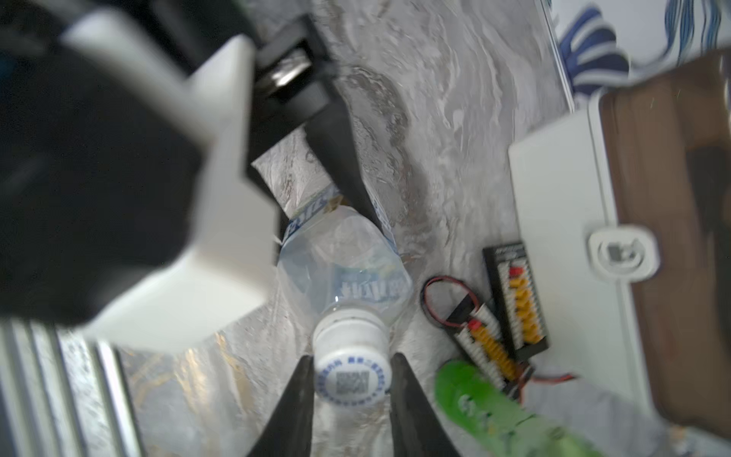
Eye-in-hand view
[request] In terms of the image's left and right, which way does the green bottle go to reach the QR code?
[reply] left
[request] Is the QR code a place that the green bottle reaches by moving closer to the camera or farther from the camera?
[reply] closer
